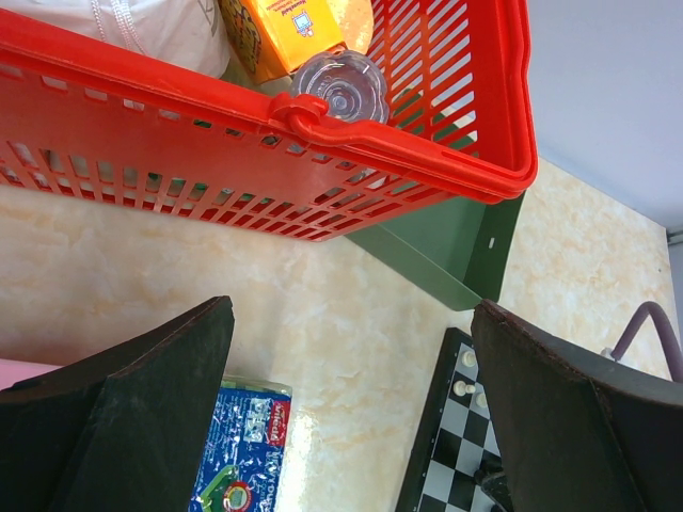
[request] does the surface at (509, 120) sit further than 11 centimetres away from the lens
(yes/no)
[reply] Yes.
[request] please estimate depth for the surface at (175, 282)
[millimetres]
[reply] 362 millimetres.
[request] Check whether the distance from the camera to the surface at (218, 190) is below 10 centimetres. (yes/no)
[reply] No.
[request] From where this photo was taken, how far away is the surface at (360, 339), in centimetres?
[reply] 43.2 centimetres.
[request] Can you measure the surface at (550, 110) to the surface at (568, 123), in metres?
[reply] 0.041 metres.
